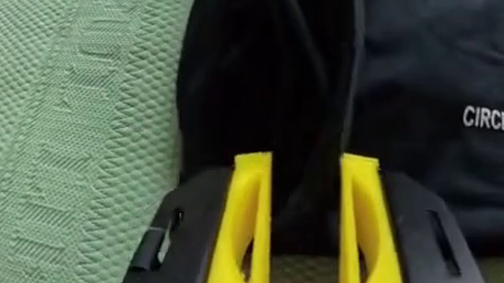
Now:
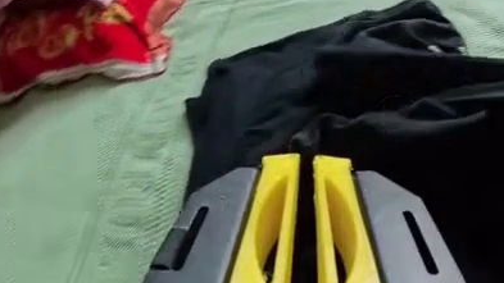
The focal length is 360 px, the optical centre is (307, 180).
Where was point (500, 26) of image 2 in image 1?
out of view
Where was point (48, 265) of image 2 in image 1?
out of view
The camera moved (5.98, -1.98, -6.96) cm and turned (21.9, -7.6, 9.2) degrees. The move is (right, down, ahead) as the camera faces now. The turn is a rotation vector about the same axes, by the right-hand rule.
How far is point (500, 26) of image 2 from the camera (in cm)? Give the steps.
Same point in image 1: out of view, so can't triangulate
Estimated depth ~ 48.9 cm
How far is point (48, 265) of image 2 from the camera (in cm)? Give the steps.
Same point in image 1: out of view, so can't triangulate
Estimated depth ~ 33.1 cm
